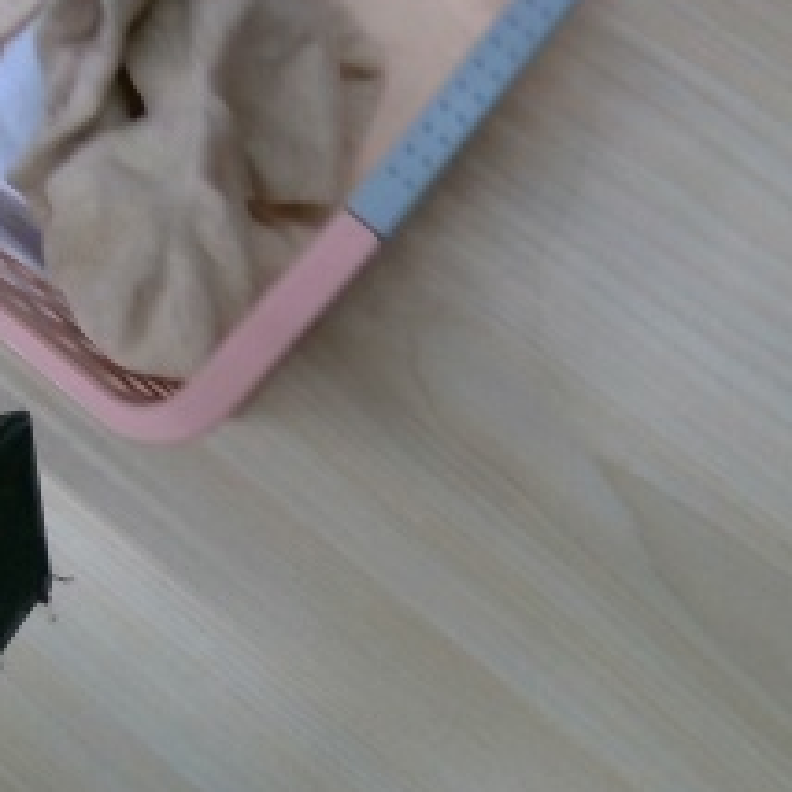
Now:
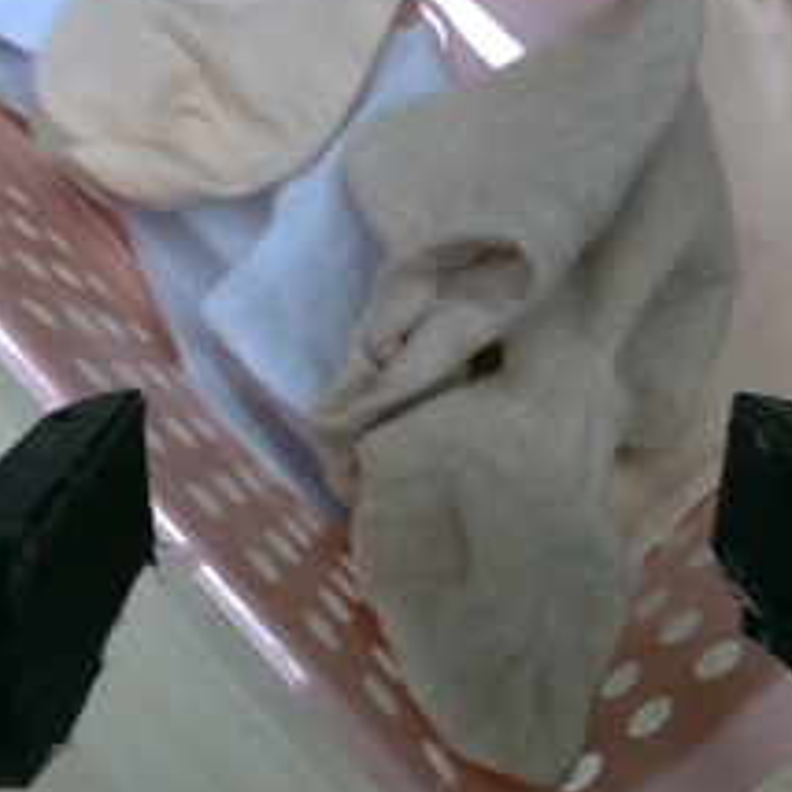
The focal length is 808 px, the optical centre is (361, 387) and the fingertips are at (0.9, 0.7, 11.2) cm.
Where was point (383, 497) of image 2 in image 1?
[65, 215]
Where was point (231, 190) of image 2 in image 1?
out of view
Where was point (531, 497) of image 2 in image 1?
[157, 180]
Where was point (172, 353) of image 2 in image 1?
out of view
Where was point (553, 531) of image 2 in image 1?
[172, 196]
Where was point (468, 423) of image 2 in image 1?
[117, 148]
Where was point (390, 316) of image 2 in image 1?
[51, 84]
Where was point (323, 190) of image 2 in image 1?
[29, 43]
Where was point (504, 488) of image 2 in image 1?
[140, 180]
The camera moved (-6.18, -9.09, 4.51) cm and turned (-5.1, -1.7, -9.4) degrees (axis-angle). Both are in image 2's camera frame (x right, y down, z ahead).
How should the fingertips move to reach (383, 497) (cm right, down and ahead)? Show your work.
Same point in image 1: (65, 215)
Lens distortion: small
Corrected for the turn = (65, 215) rotated by (5.1, 1.7, 9.4) degrees = (123, 95)
Disparity in y = 95 - 497 = -402 px
Pixels from centre = 95 - 387 = -292 px
Depth = (focal length * move down - pixels from centre * move ahead) / disparity = (808 * (-9.09) - (-292) * 4.51) / (-402) = (-7344.72 - (-1316.92)) / (-402) = -6027.8 / (-402) = 15.0 cm
Right of the camera = (x - centre x) * depth / focal length = (383 - 361) * 15.0 / 808 = 0.4 cm
Down from the camera = (y - centre y) * depth / focal length = (497 - 387) * 15.0 / 808 = 2.0 cm
Offset = (right, down, depth) - fingertips = (0.4, 2.0, 15.0) - (0.9, 0.7, 11.2) = (-0.5, 1.3, 3.8) cm
Between the fingers? no
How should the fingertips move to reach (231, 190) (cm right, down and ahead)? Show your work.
Same point in image 1: out of view, so can't triangulate
Estimated depth ≈ 18.2 cm
Right of the camera = (x - centre x) * depth / focal length = (231 - 361) * 18.2 / 808 = -2.9 cm
Down from the camera = (y - centre y) * depth / focal length = (190 - 387) * 18.2 / 808 = -4.4 cm
Offset = (right, down, depth) - fingertips = (-2.9, -4.4, 18.2) - (0.9, 0.7, 11.2) = (-3.8, -5.1, 7.0) cm
Between the fingers? no
